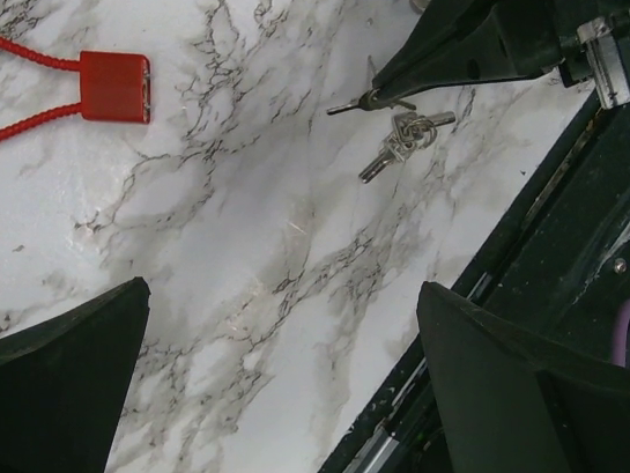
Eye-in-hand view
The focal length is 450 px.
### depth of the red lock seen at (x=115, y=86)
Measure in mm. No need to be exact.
Approx. 218 mm

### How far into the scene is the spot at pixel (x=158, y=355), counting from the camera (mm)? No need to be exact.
Approx. 273 mm

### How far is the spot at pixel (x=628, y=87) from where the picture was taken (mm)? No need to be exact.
Approx. 125 mm

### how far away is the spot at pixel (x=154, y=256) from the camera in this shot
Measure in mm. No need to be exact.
Approx. 260 mm

